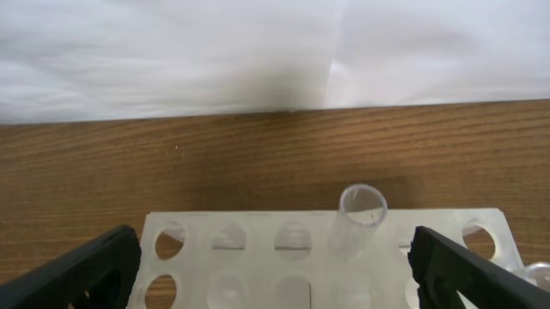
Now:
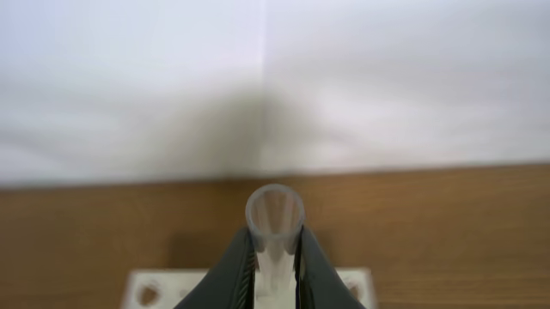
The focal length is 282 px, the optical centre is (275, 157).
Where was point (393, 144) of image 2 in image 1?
[526, 53]
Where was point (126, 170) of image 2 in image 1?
[154, 97]
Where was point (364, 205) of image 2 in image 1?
[467, 145]
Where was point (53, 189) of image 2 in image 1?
[74, 122]
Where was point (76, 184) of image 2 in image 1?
[99, 116]
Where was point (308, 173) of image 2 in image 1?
[385, 104]
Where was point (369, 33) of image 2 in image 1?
out of view
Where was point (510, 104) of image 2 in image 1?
out of view
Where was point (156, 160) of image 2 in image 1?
[190, 82]
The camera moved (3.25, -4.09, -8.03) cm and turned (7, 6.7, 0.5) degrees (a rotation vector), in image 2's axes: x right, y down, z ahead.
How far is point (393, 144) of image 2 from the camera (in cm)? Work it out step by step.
Same point in image 1: (526, 53)
Lens distortion: small
With the camera's turn undone = (526, 53) rotated by (-7, -6.7, -0.5) degrees = (464, 96)
Parallax in x = 464 - 393 = 71 px
Pixels from centre = 464 - 275 = 189 px
Depth = (focal length × move right - pixels from centre × move ahead) / parallax = (282 × 3.25 - 189 × (-8.03)) / 71 = (916.5 - (-1517.67)) / 71 = 2434.17 / 71 = 34.3 cm
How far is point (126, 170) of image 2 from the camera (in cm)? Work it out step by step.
Same point in image 1: (154, 97)
Lens distortion: small
With the camera's turn undone = (154, 97) rotated by (-7, -6.7, -0.5) degrees = (115, 131)
Parallax in y = 131 - 170 = -39 px
Pixels from centre = 131 - 157 = -26 px
Depth = (focal length × move down - pixels from centre × move ahead) / parallax = (282 × (-4.09) - (-26) × (-8.03)) / (-39) = (-1153.38 - 208.78) / (-39) = -1362.16 / (-39) = 34.9 cm
